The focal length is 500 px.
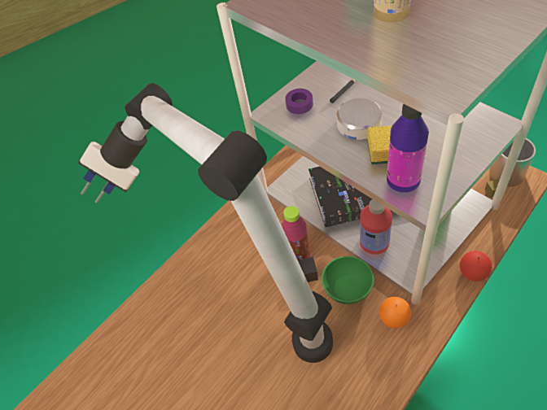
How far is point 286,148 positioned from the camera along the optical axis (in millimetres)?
1322

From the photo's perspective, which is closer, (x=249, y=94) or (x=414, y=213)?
(x=414, y=213)

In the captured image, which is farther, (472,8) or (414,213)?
(414,213)

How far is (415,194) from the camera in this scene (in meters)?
0.859

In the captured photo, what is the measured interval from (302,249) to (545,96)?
1.737 meters

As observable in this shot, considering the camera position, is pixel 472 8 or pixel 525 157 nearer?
pixel 472 8

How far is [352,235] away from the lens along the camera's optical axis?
3.660 feet

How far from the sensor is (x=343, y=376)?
953mm

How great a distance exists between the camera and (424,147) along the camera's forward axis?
31.04 inches

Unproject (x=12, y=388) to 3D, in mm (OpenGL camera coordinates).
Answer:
(-880, -620, -1728)

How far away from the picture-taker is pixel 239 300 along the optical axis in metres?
1.076

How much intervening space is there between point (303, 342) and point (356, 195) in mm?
363

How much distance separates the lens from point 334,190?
1.153 meters

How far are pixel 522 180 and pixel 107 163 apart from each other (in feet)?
3.024

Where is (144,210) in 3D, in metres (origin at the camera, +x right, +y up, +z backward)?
(-0.537, -0.022, -2.120)

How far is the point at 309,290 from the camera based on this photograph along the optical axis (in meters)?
0.831

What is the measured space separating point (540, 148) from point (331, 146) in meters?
1.488

